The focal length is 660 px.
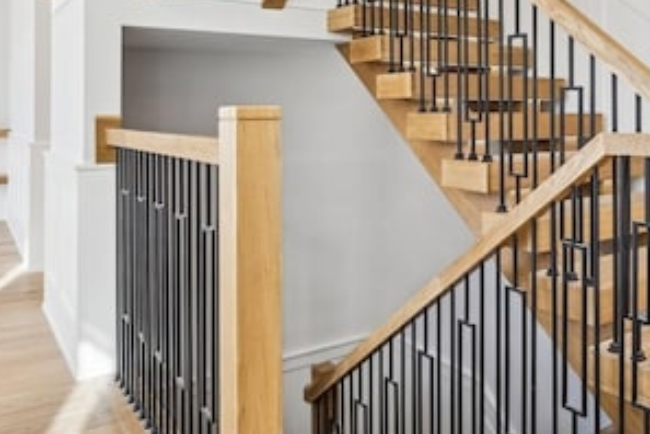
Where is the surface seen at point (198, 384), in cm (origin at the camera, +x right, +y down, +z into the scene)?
(-37, 50, 226)

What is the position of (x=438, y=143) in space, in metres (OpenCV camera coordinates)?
(0.52, -0.33, 2.92)

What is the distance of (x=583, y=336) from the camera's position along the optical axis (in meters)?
2.02

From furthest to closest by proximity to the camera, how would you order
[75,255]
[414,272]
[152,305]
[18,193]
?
[18,193] > [414,272] > [75,255] > [152,305]

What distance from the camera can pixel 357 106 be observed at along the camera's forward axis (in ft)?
14.6

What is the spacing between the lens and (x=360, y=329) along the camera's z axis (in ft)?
15.2

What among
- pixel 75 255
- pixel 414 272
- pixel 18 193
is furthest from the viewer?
pixel 18 193

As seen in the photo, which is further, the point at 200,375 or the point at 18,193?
the point at 18,193

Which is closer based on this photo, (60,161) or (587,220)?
(587,220)

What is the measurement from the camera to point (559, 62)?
3.45 m

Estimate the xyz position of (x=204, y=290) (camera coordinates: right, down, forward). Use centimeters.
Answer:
(-30, 19, 192)

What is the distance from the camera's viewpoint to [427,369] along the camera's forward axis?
4.59 metres

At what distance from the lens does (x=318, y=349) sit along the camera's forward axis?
449cm

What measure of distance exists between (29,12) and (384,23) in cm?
325

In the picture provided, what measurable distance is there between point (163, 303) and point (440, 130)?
128 cm

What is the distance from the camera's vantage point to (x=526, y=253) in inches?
99.0

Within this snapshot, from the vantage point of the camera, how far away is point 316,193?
441cm

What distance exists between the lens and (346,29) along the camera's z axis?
11.3ft

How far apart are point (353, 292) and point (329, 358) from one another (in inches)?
17.3

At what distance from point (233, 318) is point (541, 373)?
273 cm

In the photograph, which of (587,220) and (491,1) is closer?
(587,220)

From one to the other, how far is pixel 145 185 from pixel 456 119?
4.08ft

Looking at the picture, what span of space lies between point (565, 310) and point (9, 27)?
694cm
